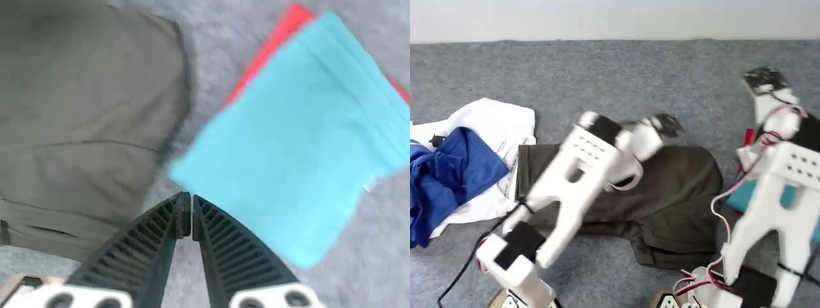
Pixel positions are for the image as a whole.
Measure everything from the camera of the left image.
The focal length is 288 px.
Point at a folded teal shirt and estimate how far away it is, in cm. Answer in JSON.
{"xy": [302, 140], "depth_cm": 22.3}
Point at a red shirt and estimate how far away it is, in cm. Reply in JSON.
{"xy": [282, 32], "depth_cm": 22.9}
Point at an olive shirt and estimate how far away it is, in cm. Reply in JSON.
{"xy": [76, 96], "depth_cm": 23.2}
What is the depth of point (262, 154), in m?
0.219
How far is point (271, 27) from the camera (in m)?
0.242
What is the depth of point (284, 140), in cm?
22.1
